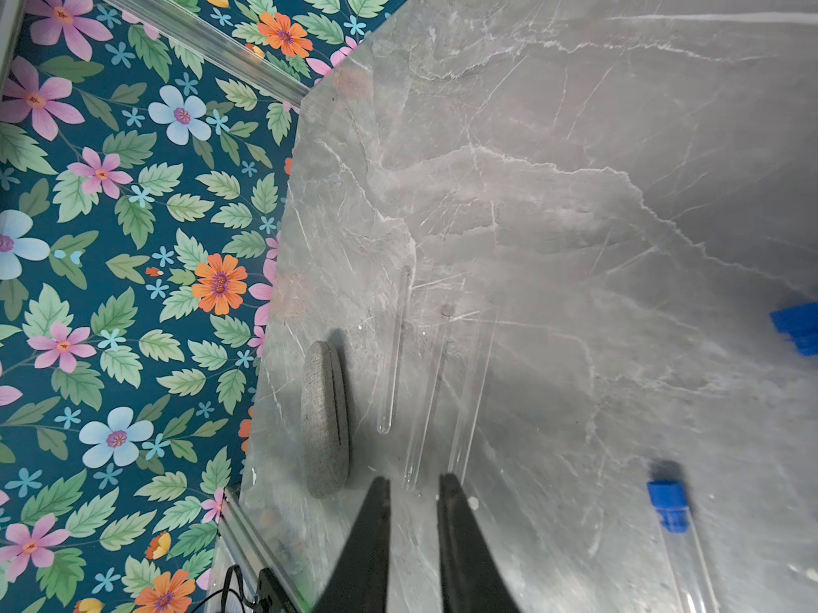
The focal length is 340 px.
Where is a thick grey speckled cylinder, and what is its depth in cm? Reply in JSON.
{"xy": [323, 419], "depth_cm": 37.5}
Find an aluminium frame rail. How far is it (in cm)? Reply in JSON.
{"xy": [250, 536], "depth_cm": 53.3}
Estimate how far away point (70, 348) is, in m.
0.52
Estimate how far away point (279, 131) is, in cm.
70.8
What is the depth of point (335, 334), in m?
0.45
